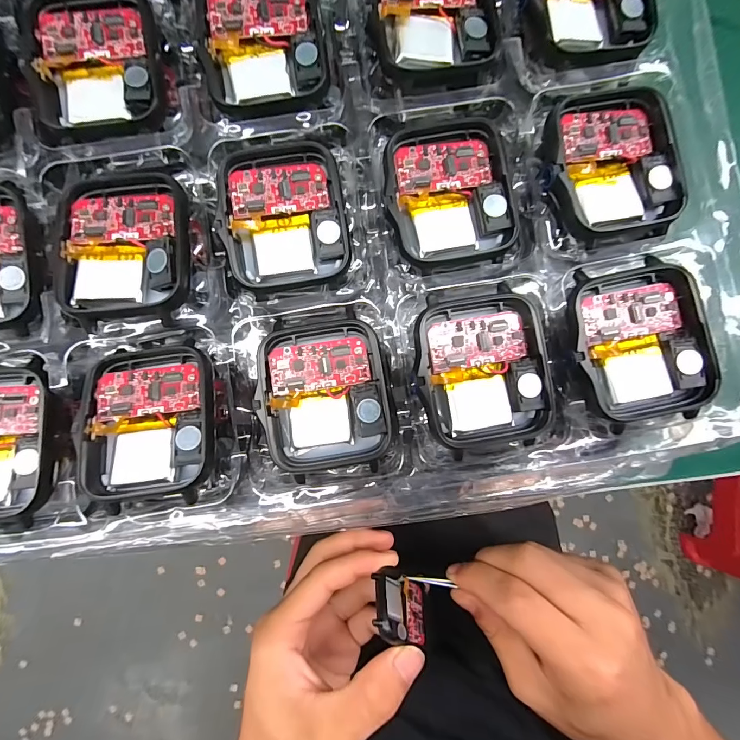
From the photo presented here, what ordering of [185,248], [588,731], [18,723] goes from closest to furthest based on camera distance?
1. [185,248]
2. [588,731]
3. [18,723]

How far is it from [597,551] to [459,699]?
827 millimetres

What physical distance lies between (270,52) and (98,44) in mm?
52

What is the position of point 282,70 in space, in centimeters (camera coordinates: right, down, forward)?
(-2.8, -9.5, 12.0)

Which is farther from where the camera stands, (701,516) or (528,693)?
(701,516)

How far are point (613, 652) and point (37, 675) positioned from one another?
119.8 centimetres

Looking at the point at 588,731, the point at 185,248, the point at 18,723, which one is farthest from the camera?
the point at 18,723

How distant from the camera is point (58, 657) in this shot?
33.15 inches

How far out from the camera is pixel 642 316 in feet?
0.366

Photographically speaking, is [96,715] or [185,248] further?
[96,715]

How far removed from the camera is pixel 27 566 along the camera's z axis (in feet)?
2.745

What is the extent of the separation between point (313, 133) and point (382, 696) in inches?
9.36

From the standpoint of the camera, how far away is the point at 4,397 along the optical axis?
0.369ft

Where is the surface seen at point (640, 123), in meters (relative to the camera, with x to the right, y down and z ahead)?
(0.084, -0.076, 0.117)

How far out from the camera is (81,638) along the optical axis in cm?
85.6

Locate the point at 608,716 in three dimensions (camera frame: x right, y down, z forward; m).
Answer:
(0.112, 0.163, 0.177)

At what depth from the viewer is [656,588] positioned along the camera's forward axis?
0.923m

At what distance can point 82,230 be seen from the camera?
112 mm

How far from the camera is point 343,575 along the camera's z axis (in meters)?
0.216

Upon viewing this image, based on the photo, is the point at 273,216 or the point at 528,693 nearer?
the point at 273,216

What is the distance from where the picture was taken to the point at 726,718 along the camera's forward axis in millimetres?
946

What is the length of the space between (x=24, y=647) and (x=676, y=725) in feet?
3.932

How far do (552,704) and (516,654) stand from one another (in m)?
0.025
